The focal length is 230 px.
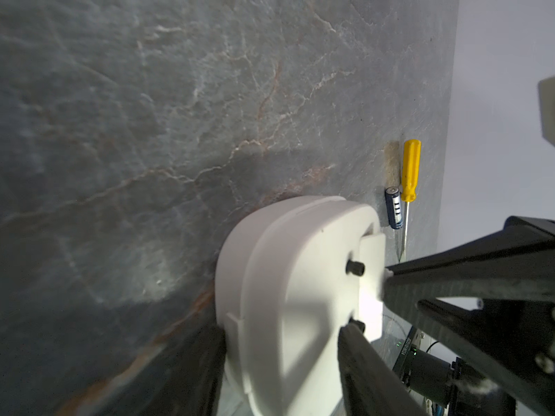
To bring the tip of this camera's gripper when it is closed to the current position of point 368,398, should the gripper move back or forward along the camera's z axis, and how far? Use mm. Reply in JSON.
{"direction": "back", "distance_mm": 30}

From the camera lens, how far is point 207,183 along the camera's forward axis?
9.2 centimetres

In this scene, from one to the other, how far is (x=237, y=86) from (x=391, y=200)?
0.20 m

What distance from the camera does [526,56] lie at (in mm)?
428

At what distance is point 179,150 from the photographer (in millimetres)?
83

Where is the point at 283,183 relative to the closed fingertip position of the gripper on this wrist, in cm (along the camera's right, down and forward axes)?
(0.3, -6.2, 2.9)

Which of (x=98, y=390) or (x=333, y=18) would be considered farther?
(x=333, y=18)

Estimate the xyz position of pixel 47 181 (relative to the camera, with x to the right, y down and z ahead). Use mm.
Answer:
(-58, -6, 59)

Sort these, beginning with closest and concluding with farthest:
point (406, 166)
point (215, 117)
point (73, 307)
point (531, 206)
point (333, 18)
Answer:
point (73, 307), point (215, 117), point (333, 18), point (406, 166), point (531, 206)

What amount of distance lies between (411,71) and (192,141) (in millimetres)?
290

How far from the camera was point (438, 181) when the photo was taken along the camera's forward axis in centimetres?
48.2

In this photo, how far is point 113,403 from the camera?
0.250ft

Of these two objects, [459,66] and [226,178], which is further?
[459,66]

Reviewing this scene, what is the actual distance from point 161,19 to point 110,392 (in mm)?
113

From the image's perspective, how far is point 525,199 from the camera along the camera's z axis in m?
0.47

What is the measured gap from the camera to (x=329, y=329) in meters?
0.09

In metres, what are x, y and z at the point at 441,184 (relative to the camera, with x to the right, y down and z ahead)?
(0.370, -0.050, 0.525)

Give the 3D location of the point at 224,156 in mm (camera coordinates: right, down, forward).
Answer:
(-22, -20, 97)

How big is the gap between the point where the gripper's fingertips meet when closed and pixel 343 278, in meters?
0.04

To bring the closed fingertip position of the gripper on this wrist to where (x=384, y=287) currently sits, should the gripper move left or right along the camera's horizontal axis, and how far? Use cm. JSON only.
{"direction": "right", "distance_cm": 5.3}

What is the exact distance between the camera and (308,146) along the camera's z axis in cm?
13.8

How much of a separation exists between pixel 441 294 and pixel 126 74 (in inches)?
5.91

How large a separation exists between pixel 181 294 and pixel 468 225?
2.131ft

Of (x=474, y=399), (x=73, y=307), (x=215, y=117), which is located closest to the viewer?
(x=73, y=307)

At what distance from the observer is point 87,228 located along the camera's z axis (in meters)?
0.07

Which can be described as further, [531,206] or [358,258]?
[531,206]

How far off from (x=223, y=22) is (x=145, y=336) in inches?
4.39
